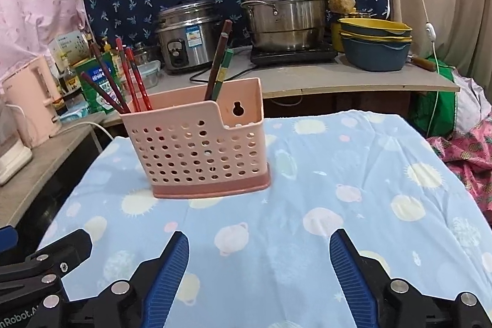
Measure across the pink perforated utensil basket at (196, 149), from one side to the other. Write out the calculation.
Physical size ≈ 16.0 cm
Opposite edges: (188, 87), (204, 197)
Apparent size = √((204 − 188)² + (197 − 87)²) = 111 px
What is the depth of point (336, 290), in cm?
22.9
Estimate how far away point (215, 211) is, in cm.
34.2
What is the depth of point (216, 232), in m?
0.312
